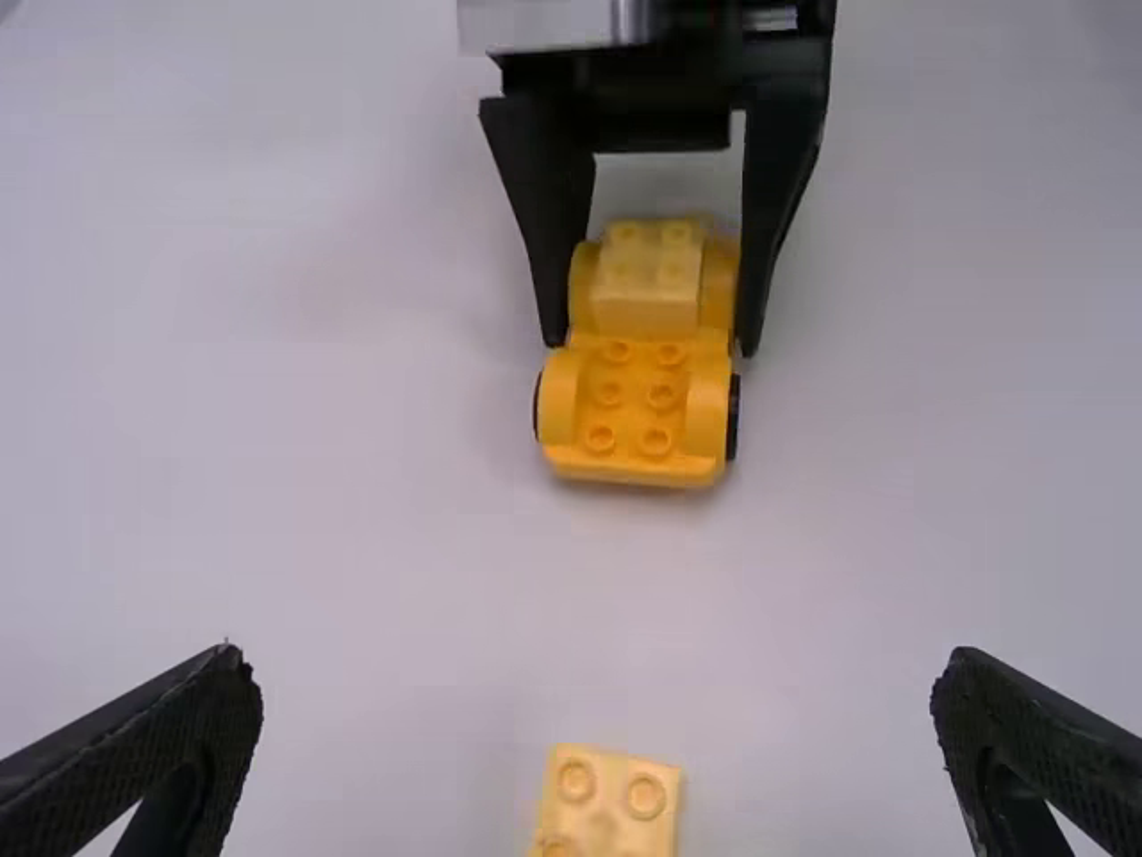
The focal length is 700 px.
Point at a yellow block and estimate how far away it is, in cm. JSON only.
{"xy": [609, 802], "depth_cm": 16.2}
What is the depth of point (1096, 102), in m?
0.283
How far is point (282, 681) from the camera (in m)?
0.205
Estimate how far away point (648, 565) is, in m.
0.208
